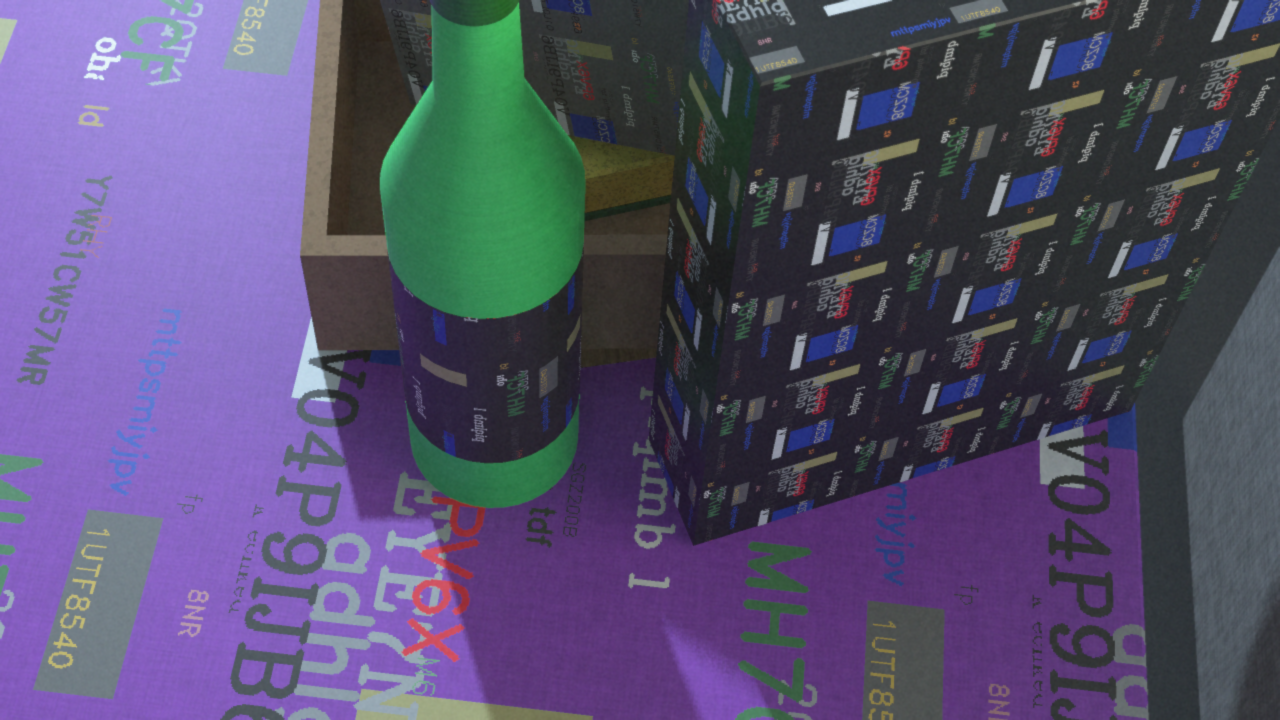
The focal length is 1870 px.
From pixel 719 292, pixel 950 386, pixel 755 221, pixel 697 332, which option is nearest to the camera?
pixel 755 221

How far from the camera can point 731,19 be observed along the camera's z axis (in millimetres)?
578

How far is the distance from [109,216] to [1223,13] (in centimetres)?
53.5

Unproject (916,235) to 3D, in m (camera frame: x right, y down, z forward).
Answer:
(0.099, -0.045, 0.670)

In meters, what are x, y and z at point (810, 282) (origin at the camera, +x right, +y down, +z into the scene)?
(0.061, -0.028, 0.670)

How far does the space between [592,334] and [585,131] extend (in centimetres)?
9.4

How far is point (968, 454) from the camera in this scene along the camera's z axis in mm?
844

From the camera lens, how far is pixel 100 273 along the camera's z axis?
34.90 inches

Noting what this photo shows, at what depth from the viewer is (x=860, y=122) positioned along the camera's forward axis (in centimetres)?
59.9

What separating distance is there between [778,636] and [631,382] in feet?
0.465

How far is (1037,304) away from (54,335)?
447 mm

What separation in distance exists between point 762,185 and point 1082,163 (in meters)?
0.134

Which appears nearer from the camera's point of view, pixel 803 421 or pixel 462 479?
pixel 803 421

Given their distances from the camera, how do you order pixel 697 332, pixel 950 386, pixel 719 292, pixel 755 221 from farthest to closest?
pixel 950 386, pixel 697 332, pixel 719 292, pixel 755 221

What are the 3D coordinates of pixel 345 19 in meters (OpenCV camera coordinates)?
(-0.142, -0.164, 0.899)

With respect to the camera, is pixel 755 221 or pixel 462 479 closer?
pixel 755 221

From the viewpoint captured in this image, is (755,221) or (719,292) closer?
(755,221)

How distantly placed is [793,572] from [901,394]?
0.328 ft

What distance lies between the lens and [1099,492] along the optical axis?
845 millimetres

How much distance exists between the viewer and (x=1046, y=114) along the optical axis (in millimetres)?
634

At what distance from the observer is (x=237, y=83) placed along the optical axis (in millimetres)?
954

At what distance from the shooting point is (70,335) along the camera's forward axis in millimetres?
867

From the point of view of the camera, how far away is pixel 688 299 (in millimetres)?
714
